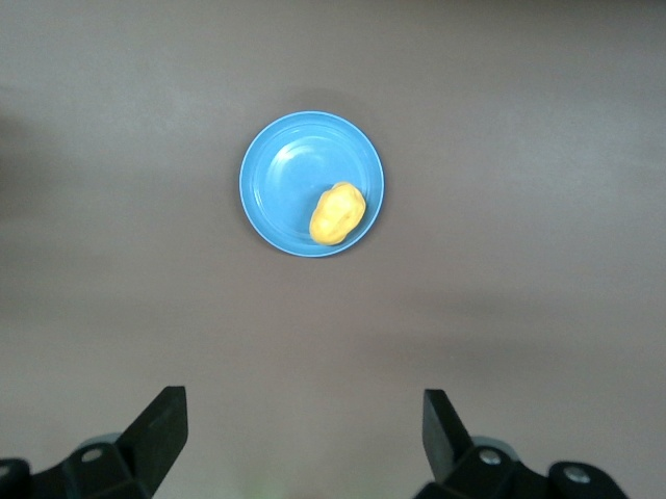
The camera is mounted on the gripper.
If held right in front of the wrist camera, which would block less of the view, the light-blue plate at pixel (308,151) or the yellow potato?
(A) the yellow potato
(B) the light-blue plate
(A) the yellow potato
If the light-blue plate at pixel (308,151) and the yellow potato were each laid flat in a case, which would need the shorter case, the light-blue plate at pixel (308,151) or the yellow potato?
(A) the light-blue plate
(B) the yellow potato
(B) the yellow potato
